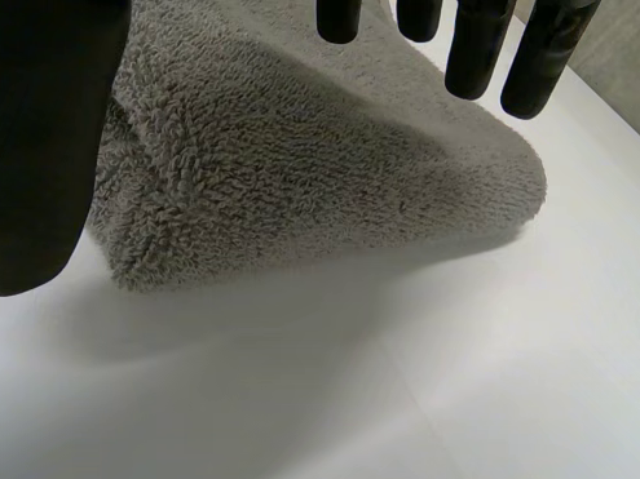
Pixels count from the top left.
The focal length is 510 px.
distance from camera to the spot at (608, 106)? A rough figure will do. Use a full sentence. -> The camera sees the spot at (608, 106) at a depth of 59 centimetres.
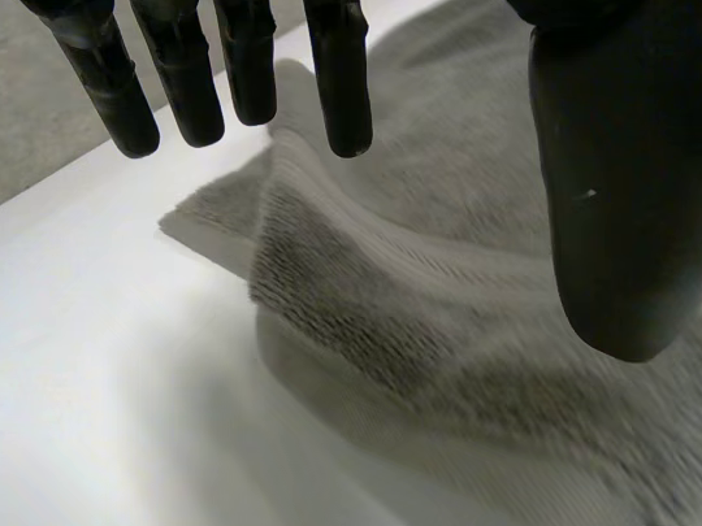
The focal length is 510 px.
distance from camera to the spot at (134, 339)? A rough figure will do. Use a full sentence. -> The camera sees the spot at (134, 339) at a depth of 26 centimetres.
